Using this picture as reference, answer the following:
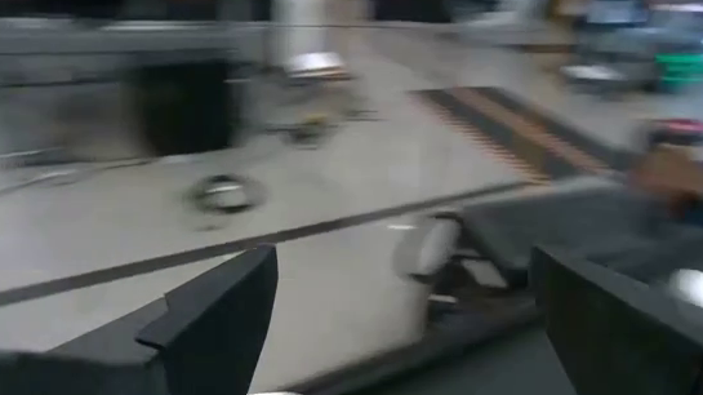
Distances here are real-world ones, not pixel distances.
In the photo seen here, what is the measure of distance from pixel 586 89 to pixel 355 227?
10.802 ft

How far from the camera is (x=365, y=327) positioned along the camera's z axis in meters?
1.412

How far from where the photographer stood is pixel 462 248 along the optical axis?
1.044 metres

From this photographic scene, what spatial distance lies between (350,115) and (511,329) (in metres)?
2.669

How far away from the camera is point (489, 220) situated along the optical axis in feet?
3.264

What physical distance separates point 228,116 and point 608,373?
2.420 metres

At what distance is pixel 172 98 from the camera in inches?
85.88

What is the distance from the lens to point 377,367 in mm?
303

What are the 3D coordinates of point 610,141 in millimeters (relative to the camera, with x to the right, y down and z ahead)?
(1874, -405, 2948)

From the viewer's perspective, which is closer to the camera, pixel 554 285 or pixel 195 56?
pixel 554 285

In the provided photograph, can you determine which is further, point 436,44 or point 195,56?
point 436,44

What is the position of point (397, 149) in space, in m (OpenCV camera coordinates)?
(0.285, -0.295, 2.552)

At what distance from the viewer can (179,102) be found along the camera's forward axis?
86.58 inches

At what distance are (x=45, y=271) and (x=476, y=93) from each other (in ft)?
10.511

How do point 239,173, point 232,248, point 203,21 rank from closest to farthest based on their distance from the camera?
point 232,248 < point 239,173 < point 203,21

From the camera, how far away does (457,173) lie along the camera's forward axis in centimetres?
236.1

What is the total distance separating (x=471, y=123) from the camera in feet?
9.863

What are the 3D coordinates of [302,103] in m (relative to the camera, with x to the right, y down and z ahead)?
(-0.352, -0.676, 3.034)

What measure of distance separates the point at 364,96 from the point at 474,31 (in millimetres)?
2483

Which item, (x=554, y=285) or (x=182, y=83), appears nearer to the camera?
(x=554, y=285)

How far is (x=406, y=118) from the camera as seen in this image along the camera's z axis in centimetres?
297.4

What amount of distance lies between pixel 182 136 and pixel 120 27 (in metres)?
0.632

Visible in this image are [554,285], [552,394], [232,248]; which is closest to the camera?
[554,285]
